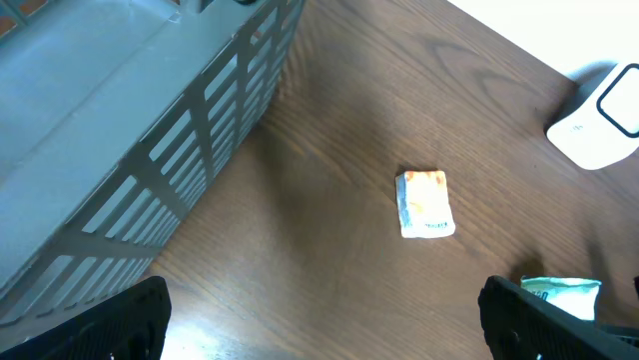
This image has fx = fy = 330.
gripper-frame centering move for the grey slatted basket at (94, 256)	10.8 cm left, 2.8 cm down
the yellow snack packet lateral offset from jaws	11.7 cm right
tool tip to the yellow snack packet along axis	23.3 cm
